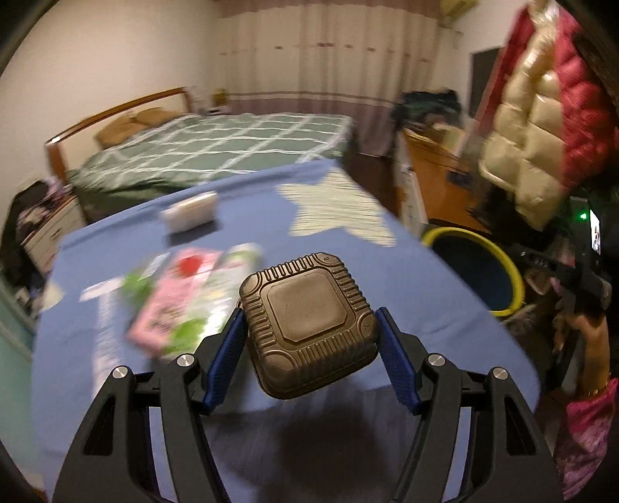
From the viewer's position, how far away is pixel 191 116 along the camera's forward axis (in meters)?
2.041

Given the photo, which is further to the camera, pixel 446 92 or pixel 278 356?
pixel 446 92

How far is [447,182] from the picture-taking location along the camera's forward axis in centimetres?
94.4

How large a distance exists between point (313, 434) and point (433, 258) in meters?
0.272

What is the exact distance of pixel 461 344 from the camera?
204 millimetres

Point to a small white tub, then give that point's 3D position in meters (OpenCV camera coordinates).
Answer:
(192,211), at (-0.171, -0.065, 0.322)

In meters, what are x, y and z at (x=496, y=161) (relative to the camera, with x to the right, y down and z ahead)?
(0.464, -0.230, 0.410)

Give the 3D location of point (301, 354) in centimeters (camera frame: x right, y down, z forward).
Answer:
(-0.2, 3.9, 8.9)

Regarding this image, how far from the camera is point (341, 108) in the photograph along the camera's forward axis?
2.513m

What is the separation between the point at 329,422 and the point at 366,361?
0.107 m

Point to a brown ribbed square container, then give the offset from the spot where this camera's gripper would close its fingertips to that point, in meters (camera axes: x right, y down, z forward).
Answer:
(310, 325), offset (0.002, -0.005, -0.033)

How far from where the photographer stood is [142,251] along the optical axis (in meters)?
0.305

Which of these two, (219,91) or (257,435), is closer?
(257,435)

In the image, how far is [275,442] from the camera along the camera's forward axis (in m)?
0.144

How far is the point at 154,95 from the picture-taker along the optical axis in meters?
1.806

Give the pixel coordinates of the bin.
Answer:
(515, 283)

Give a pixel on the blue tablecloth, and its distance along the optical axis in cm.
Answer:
(445,310), 24.0 cm

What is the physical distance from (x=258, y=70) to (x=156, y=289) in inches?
131.83

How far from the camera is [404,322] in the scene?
0.758 ft

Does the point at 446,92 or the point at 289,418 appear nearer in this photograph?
the point at 289,418

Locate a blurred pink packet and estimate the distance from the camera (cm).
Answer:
(174, 302), 18.0 cm

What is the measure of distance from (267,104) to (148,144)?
6.023ft
